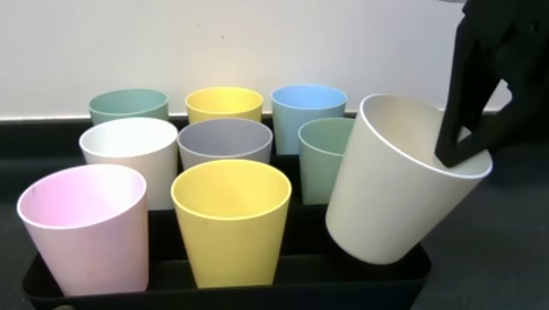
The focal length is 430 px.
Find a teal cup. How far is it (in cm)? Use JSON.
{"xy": [124, 103], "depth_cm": 42.0}
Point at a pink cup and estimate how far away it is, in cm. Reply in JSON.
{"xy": [83, 205], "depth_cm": 29.5}
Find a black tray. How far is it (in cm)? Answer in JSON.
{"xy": [332, 289], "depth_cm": 25.9}
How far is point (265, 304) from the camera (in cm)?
26.5
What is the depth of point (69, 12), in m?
0.42
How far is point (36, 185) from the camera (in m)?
0.27
